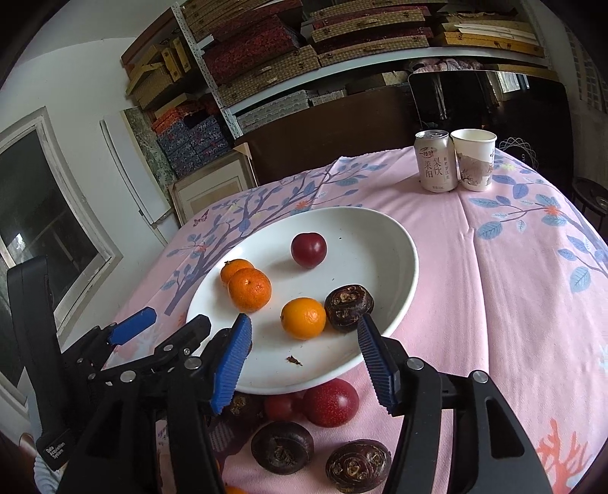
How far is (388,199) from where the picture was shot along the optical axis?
34.5cm

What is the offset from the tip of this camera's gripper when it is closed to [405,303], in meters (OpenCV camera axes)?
(0.070, -0.005, 0.026)

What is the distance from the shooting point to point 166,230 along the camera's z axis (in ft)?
4.489

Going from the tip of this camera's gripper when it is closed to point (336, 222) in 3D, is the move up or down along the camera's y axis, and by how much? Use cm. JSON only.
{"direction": "up", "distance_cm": 8.7}

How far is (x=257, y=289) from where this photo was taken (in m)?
0.233

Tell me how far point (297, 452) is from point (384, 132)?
113.5cm

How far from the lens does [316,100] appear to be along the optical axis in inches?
37.75

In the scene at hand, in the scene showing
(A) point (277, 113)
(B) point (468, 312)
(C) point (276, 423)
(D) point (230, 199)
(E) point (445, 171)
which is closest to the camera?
(C) point (276, 423)

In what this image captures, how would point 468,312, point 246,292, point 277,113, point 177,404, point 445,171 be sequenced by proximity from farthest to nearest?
point 277,113 > point 445,171 > point 246,292 > point 468,312 > point 177,404

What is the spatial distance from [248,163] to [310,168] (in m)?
0.322

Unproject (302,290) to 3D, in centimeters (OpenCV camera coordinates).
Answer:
(-0.3, 3.4, 25.3)

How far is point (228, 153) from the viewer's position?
3.690 feet

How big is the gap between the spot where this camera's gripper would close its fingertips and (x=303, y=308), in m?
0.057

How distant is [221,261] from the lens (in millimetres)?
317

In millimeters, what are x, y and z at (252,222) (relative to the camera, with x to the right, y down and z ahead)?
(-108, -74, 467)

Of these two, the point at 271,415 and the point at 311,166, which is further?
the point at 311,166

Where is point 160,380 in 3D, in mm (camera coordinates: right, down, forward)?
(-55, 46, 68)

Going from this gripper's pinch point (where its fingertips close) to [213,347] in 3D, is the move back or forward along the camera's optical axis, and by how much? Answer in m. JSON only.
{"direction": "back", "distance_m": 0.041}

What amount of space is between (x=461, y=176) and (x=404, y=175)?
118 mm

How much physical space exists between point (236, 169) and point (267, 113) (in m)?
0.346

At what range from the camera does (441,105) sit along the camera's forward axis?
70.1 centimetres

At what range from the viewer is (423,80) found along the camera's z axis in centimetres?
66.2

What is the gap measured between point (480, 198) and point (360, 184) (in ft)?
0.725

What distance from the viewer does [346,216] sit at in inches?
11.94

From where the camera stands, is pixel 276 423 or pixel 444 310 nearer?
pixel 276 423

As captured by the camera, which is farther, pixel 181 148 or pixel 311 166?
pixel 181 148

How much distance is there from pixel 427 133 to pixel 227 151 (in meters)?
1.122
